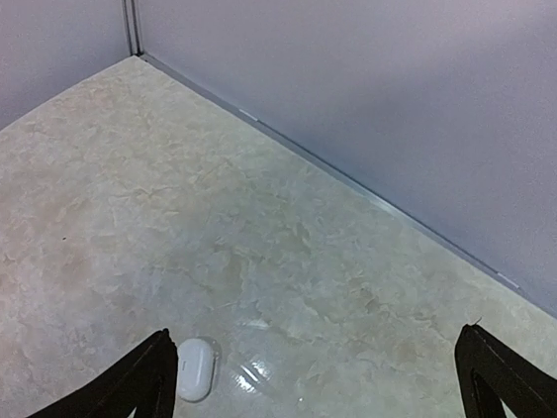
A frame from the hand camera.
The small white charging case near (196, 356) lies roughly 0.27 metres from the fingertips.
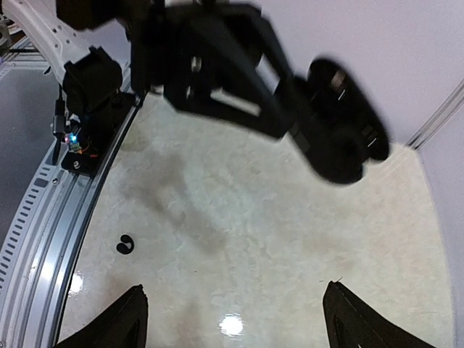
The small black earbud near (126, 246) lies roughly 0.26 metres from the fingertips.
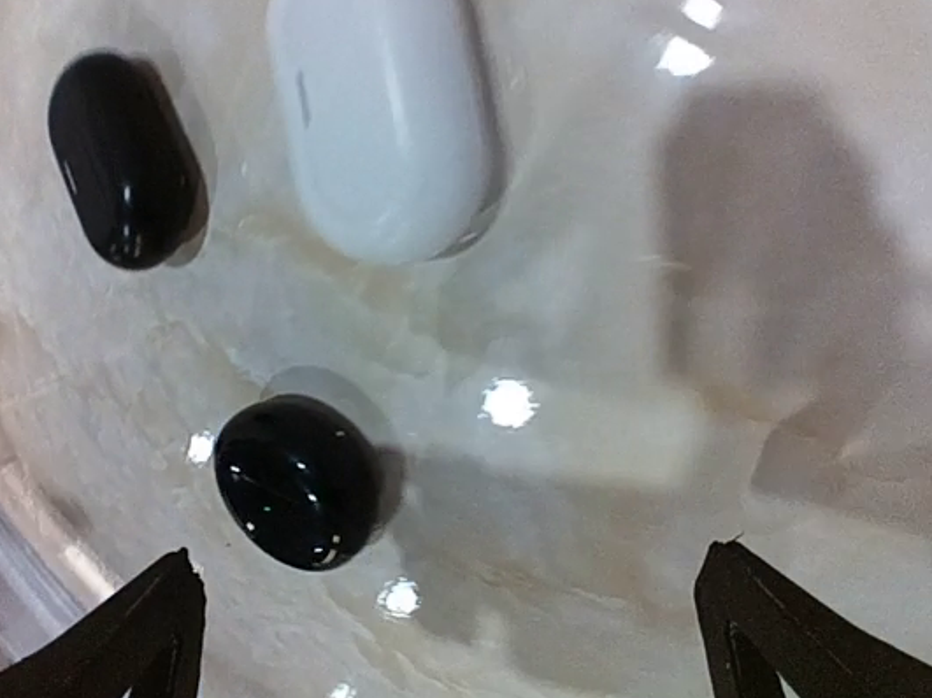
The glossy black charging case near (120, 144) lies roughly 0.13 metres from the fingertips.
